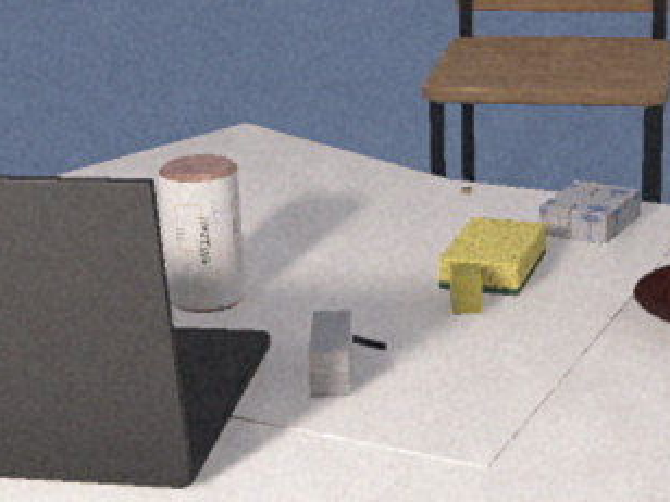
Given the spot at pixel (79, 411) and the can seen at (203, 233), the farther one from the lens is the can seen at (203, 233).
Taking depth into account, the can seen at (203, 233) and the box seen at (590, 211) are 1.2 feet apart.
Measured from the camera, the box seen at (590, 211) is 4.7 feet away.
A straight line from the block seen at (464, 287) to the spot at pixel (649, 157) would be 5.1 feet long.
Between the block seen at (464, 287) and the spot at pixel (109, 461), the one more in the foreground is the spot at pixel (109, 461).
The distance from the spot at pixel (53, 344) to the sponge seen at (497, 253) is 1.5 feet.
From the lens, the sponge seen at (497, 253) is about 4.4 feet away.
